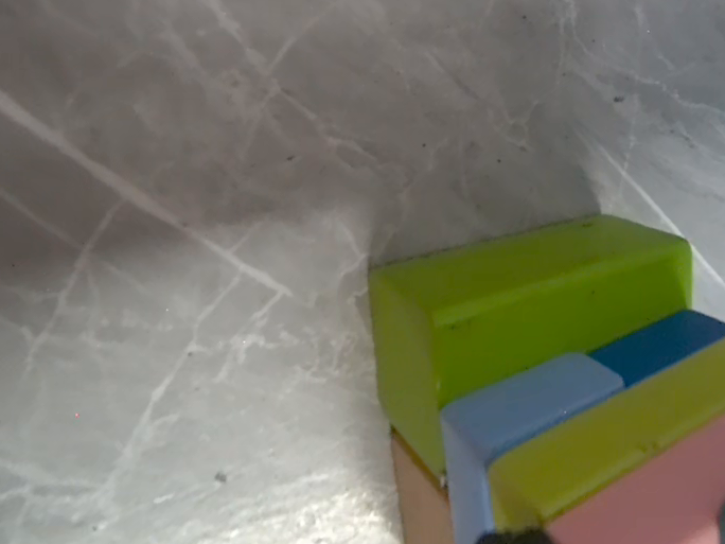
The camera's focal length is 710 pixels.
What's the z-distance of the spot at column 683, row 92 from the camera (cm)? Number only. 16.6
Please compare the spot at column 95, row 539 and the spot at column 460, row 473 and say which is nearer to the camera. spot at column 460, row 473
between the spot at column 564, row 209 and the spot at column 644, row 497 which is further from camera spot at column 564, row 209
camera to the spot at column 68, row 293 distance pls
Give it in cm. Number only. 13.1
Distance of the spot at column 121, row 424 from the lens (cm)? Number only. 13.9
